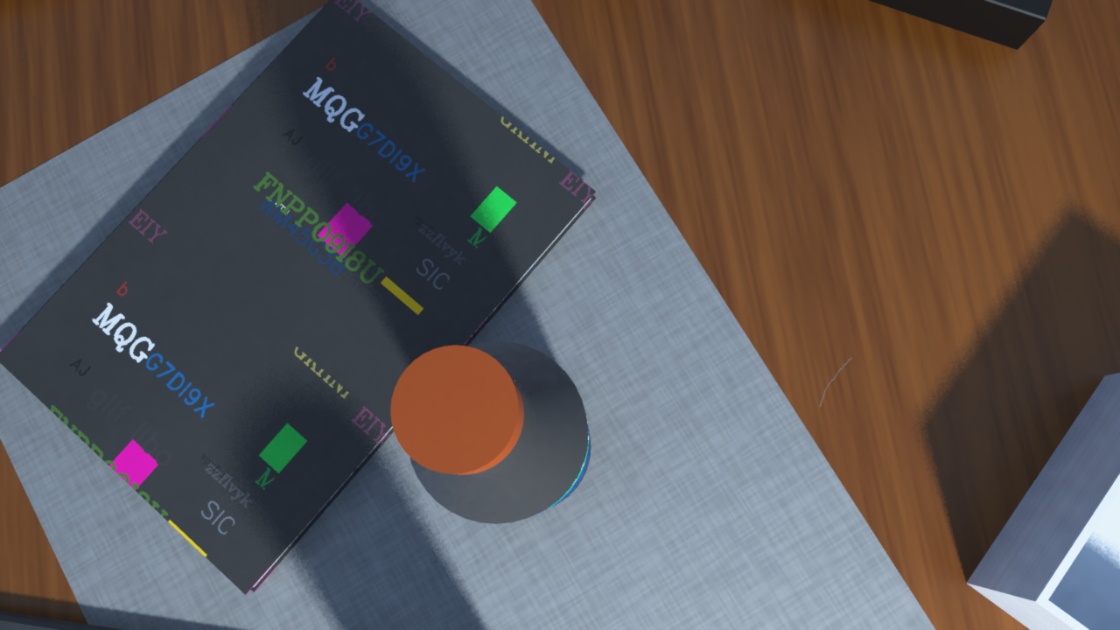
Measured from the camera, the point at x=446, y=481 is 28.4 cm away.
Between the bottle at x=490, y=423 and the point at x=515, y=437, the distance is 1.2 cm.
The distance from the camera to the bottle at x=490, y=423 is 22.0 cm.
In camera coordinates, the point at x=515, y=437 has a depth of 22.9 cm.
